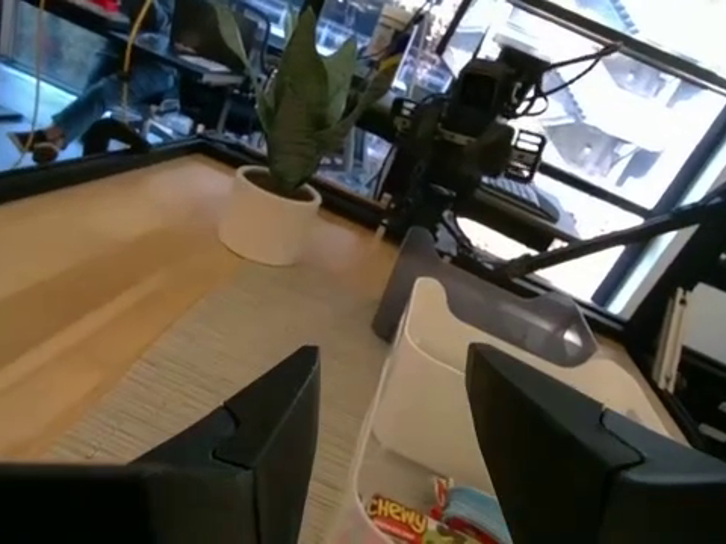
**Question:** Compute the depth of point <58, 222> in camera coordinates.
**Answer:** Looks like 42.9 centimetres.

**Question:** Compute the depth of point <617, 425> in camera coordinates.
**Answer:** Looks like 6.7 centimetres.

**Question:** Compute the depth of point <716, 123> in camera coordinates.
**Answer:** Looks like 318.9 centimetres.

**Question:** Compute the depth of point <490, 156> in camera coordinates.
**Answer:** Looks like 56.6 centimetres.

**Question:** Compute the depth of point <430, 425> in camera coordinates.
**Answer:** Looks like 31.4 centimetres.

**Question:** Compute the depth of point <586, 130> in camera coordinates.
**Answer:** Looks like 331.5 centimetres.

